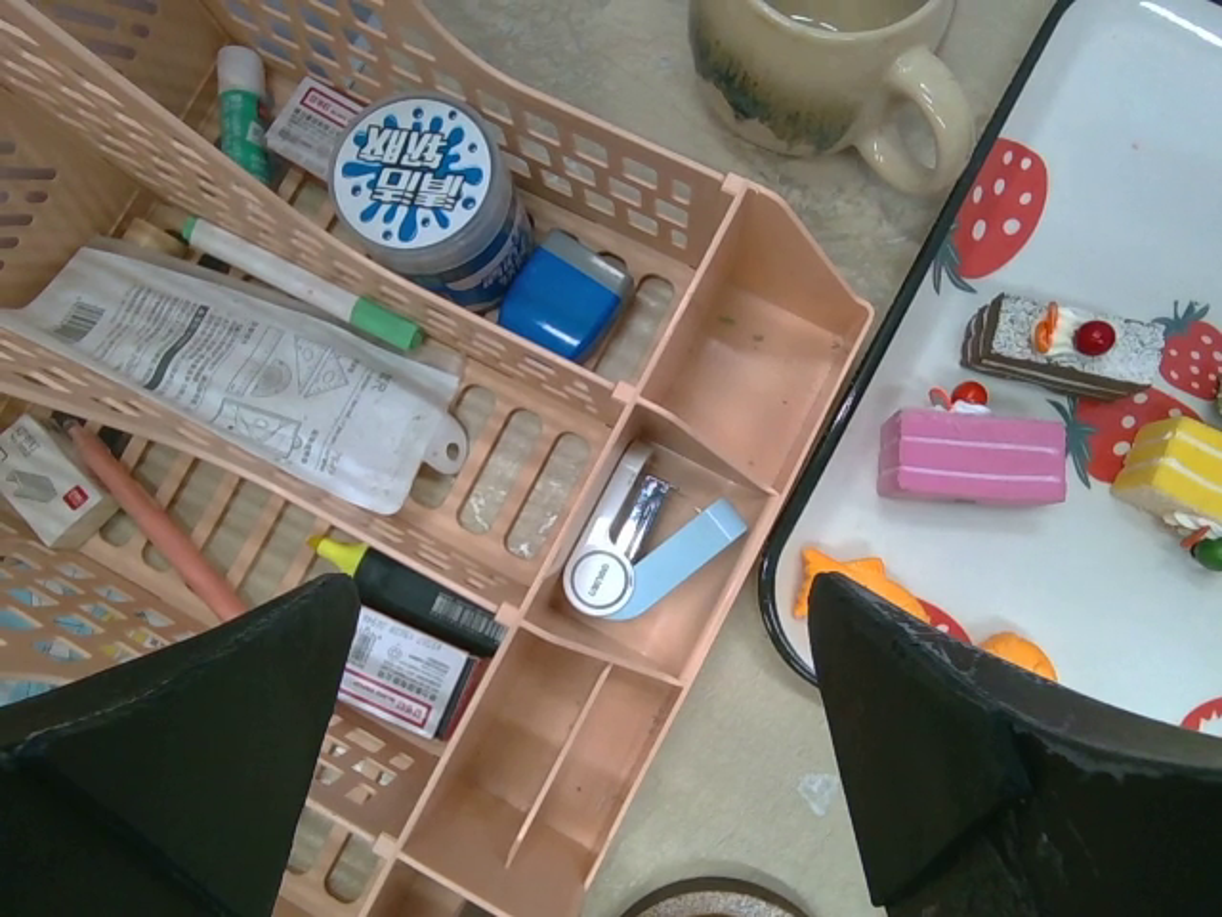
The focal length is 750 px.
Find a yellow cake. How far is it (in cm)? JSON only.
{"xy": [1169, 478], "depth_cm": 28.6}
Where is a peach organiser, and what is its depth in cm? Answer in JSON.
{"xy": [722, 367], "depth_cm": 32.8}
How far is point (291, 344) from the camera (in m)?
0.313
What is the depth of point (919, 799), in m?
0.096
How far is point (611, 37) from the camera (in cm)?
35.3
